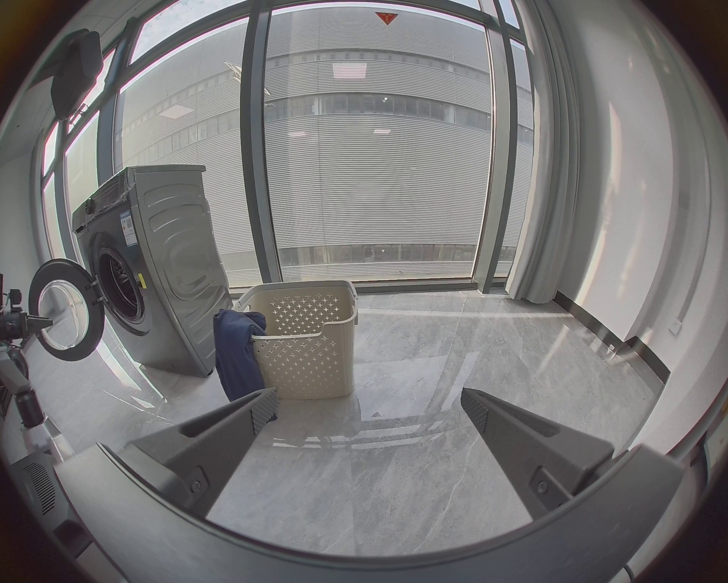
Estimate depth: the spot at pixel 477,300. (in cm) Roughly 124 cm.
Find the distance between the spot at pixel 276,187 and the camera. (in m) Looks like 1.03 m.
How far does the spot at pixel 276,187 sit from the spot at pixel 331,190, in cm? My estimate is 33 cm.
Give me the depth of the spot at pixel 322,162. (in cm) Maybe 99 cm.
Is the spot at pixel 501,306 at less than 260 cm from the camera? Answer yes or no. yes
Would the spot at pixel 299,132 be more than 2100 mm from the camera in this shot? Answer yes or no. no
